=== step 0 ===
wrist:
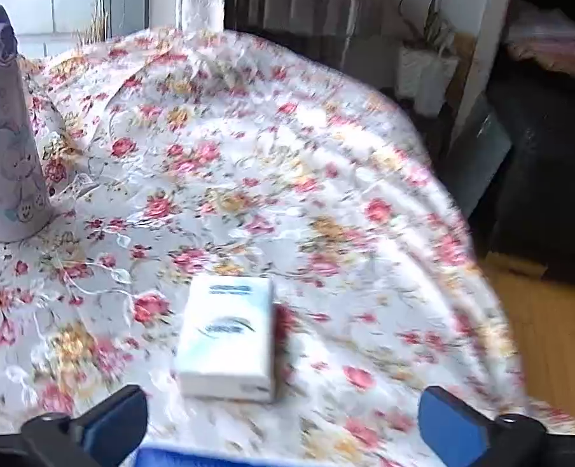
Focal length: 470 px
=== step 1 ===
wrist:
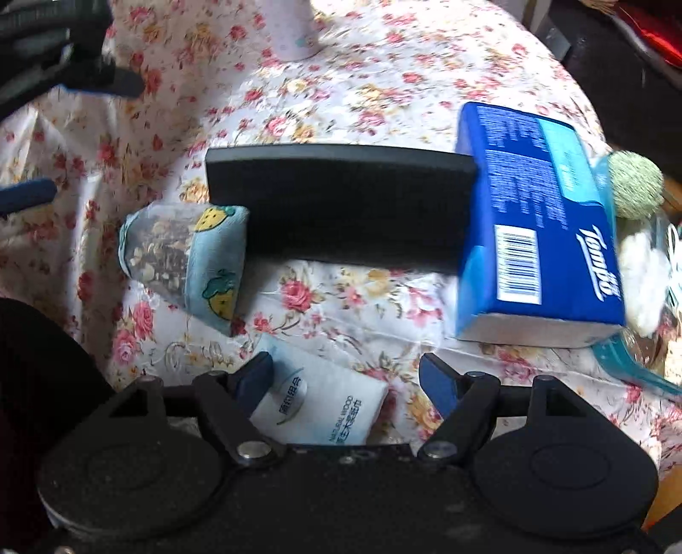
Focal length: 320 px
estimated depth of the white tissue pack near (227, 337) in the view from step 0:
10.0 in
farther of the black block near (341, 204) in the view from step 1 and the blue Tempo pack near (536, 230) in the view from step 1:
The black block
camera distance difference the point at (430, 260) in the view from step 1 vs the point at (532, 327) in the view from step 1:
1.9 in
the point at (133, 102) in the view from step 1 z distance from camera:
8.4 in
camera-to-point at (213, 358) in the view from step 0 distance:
9.5 in
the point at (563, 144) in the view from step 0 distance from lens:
30.8 in
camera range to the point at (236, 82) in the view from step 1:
12.2 in
